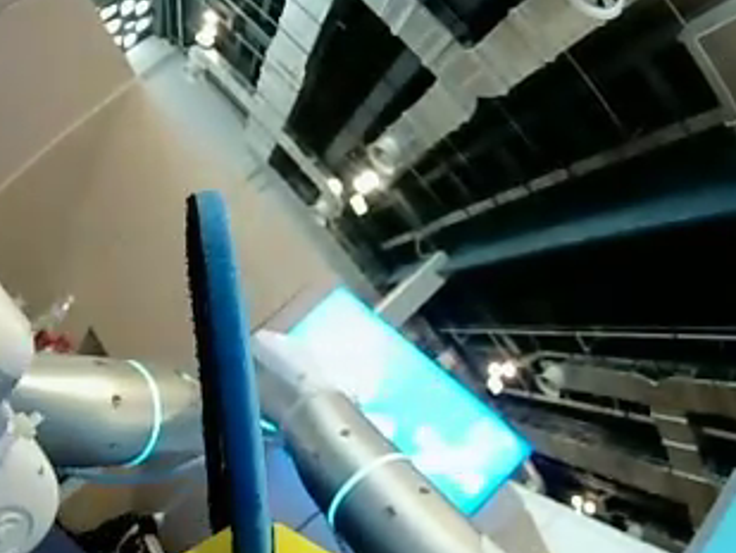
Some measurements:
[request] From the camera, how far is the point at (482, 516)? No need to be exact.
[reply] 223 centimeters
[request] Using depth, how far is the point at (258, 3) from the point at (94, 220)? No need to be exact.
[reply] 507 centimeters
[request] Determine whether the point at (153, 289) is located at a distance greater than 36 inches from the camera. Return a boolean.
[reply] true
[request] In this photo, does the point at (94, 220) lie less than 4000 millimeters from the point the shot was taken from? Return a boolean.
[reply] true
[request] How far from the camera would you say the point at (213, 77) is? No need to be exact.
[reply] 764 centimeters
